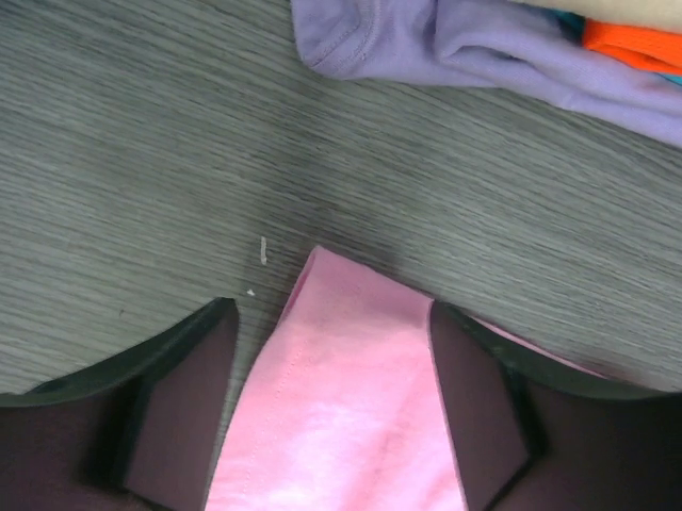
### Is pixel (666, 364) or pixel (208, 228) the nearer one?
pixel (208, 228)

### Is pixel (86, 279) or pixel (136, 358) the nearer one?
pixel (136, 358)

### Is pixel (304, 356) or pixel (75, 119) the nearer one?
pixel (75, 119)

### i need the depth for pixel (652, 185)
18.0 centimeters

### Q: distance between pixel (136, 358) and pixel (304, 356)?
9.0 centimeters

